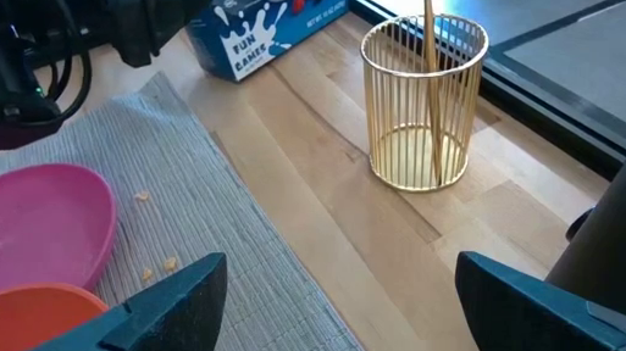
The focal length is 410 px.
(1) Would the bowl located at (14, 319) need to move right or left in this photo to end up aligned with the gripper?
A. right
B. left
Solution: A.
(2) If we want the gripper farther from the thin wooden utensil located at (431, 56), do we nudge it right or left?
A. right
B. left
Solution: B.
(3) With respect to the camera, is the bowl located at (14, 319) moved farther or closer when it's brought to the blue cereal box located at (255, 21)?
A. farther
B. closer
Solution: A.
(4) From the camera's view, to reach the blue cereal box located at (255, 21), which way must the bowl located at (14, 319) travel horizontally?
A. left
B. right
Solution: B.
(5) When the thin wooden utensil located at (431, 56) is the comparison point, does the blue cereal box located at (255, 21) sit farther from the camera or closer to it?
A. farther
B. closer
Solution: A.
(6) vertically in the picture, does the thin wooden utensil located at (431, 56) go down or up to reach the bowl located at (14, 319)?
A. up
B. down
Solution: B.
